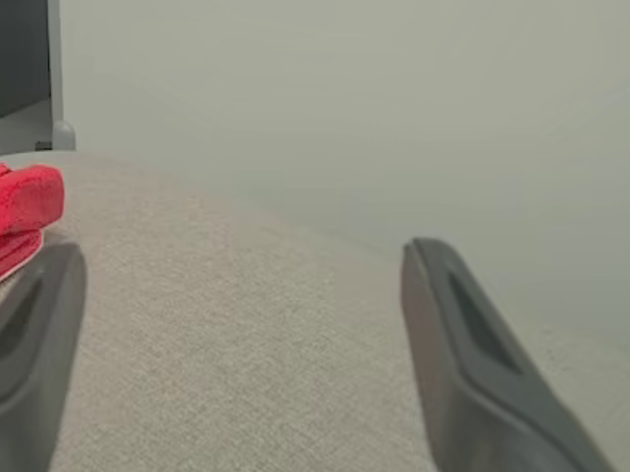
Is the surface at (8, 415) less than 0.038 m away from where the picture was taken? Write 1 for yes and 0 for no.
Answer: 0
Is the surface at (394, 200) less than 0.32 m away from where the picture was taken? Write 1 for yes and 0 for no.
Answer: 0
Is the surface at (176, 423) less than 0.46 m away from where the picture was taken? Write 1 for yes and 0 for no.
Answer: 1
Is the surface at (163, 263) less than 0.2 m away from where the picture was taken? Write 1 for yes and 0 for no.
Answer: 0
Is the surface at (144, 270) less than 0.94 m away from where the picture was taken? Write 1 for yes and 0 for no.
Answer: 1
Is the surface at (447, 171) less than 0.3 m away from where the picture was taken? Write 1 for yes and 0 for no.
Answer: 0
